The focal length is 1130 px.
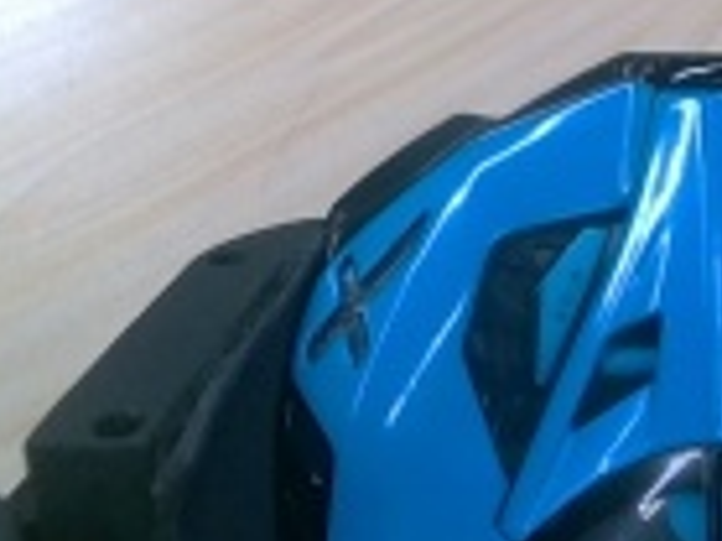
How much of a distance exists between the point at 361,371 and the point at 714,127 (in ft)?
0.099

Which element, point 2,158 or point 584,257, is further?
point 2,158

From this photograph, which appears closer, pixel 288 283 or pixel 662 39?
pixel 288 283

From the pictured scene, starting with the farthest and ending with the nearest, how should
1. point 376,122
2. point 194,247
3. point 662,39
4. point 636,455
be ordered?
point 662,39 → point 376,122 → point 194,247 → point 636,455

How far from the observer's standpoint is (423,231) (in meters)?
0.080

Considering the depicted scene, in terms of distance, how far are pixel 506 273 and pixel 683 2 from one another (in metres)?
0.314

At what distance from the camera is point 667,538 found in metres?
0.069

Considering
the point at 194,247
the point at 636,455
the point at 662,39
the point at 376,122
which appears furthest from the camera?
the point at 662,39

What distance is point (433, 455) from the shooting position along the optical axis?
0.074 metres

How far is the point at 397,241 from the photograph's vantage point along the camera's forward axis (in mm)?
81

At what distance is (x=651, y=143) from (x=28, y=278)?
0.225 meters

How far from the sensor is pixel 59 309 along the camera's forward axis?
0.277 metres

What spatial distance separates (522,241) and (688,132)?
1.4 centimetres

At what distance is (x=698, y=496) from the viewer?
0.226 feet

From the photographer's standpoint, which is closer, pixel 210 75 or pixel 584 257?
pixel 584 257

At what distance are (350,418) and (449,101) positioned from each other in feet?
0.846

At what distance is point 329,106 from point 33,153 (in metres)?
0.077

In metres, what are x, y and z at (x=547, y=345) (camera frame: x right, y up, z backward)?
(0.013, -0.005, -0.074)

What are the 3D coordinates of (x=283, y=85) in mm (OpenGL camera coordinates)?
(-21, 52, -324)

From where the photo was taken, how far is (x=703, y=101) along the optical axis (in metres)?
0.079

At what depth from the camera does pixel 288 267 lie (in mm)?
88

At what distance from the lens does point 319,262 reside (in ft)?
0.287

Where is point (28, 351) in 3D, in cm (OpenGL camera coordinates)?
(-7.2, -1.8, -27.1)
